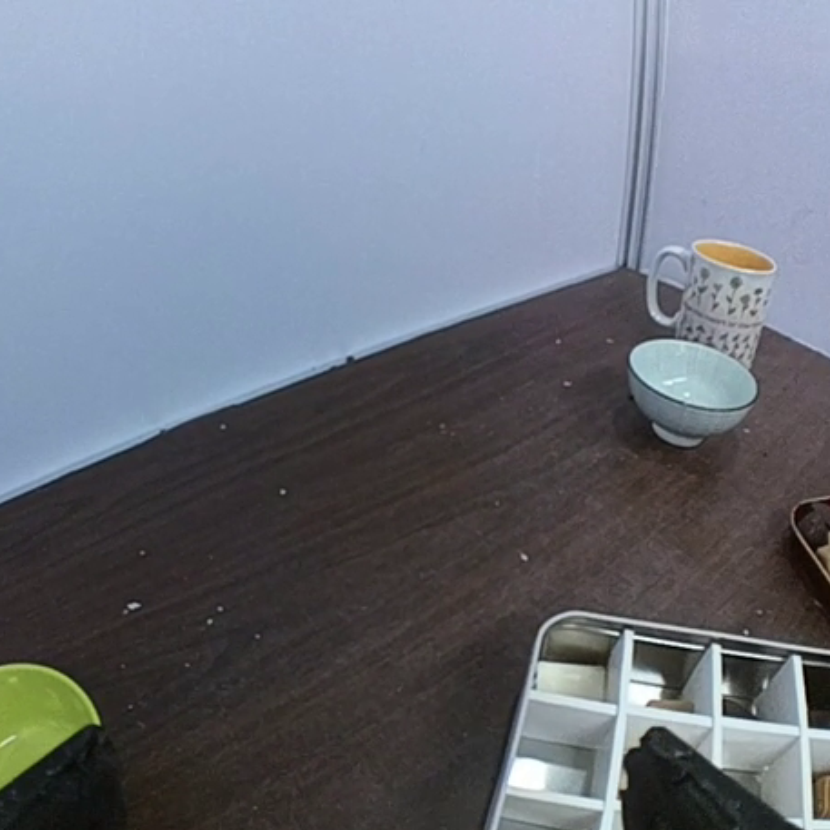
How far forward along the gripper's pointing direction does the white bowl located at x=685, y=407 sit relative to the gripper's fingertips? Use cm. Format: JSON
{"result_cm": 32.3}
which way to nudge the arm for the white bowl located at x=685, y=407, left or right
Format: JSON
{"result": "right"}
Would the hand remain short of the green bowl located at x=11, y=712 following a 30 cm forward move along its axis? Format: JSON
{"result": false}
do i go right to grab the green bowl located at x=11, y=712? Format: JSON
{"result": false}
